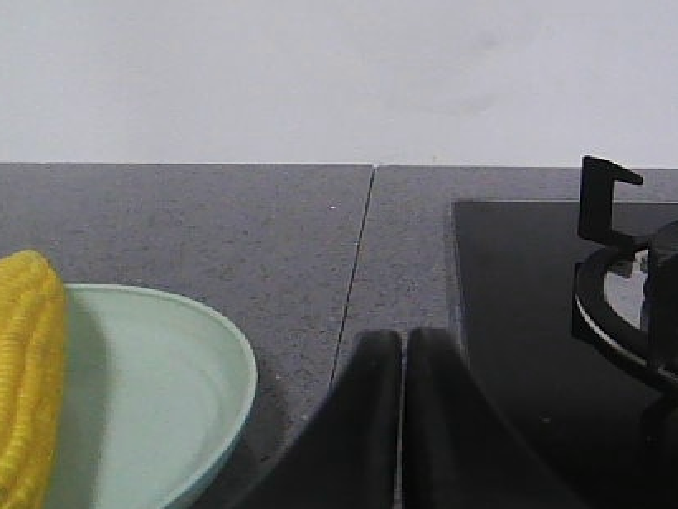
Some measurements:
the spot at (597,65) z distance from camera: 61.3 cm
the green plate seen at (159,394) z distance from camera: 35.1 cm
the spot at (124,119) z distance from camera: 66.9 cm
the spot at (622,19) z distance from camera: 59.6 cm
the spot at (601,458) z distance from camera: 30.5 cm
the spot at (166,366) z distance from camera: 36.5 cm
